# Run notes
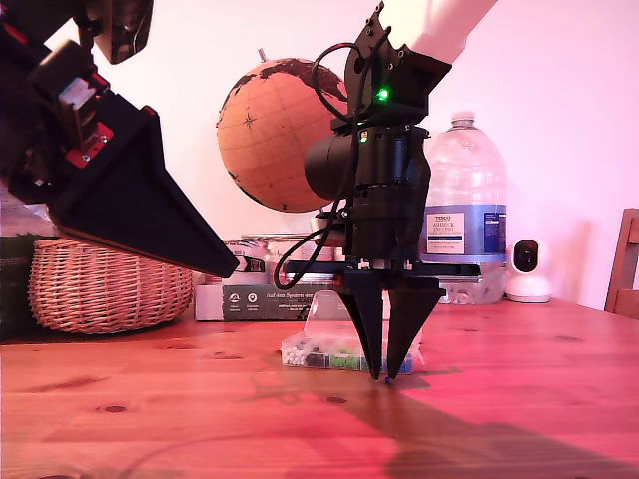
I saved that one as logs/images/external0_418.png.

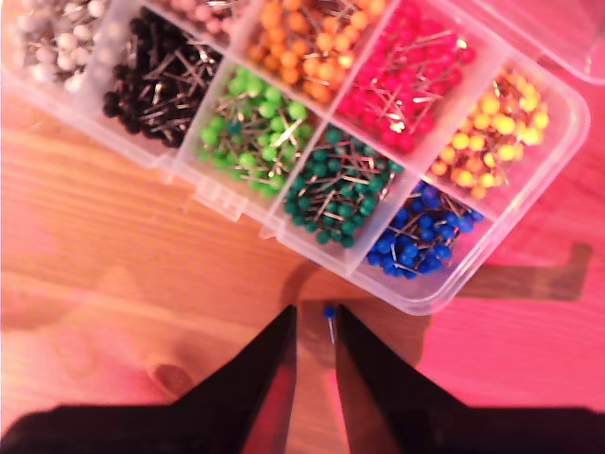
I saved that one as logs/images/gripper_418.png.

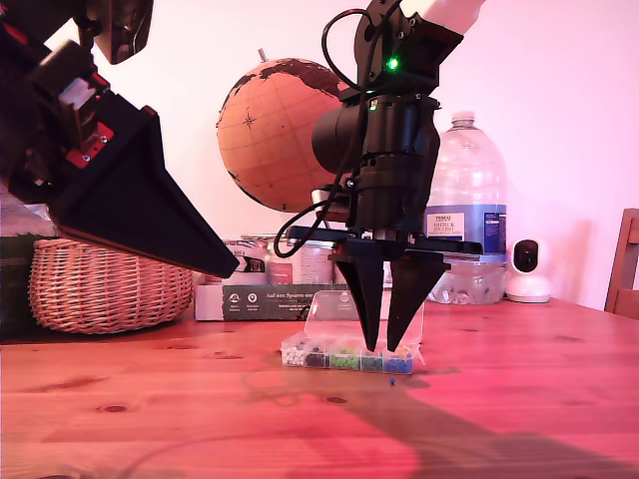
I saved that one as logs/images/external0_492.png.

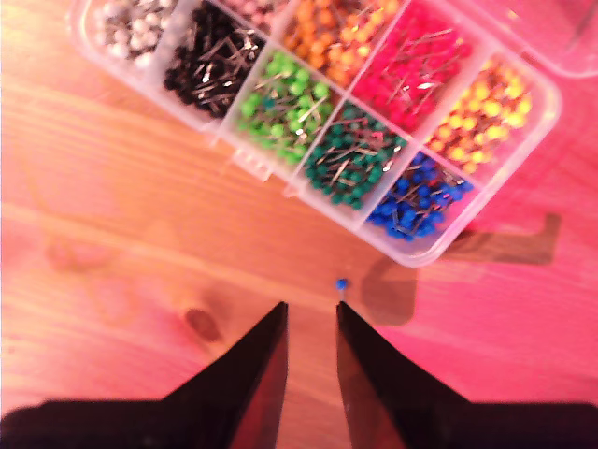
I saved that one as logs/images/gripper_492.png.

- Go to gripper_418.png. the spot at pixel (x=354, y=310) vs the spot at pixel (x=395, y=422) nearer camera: the spot at pixel (x=395, y=422)
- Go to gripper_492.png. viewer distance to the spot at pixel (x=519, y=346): 16 cm
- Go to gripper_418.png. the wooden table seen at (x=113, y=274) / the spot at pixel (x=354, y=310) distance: 8 cm
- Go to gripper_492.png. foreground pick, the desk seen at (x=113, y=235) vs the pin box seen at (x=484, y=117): the pin box
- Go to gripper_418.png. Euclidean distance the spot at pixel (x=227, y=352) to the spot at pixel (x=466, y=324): 8 cm
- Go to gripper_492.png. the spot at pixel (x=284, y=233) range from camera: 15 cm
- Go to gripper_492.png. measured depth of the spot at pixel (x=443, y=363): 16 cm
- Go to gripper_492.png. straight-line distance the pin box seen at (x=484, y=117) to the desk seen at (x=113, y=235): 13 cm
